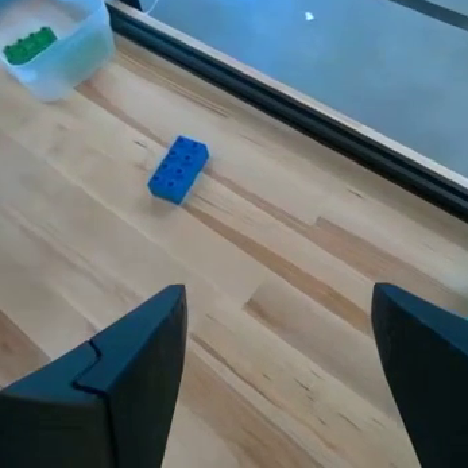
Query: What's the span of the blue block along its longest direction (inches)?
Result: About 2.6 inches.
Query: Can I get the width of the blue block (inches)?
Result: About 1.4 inches.
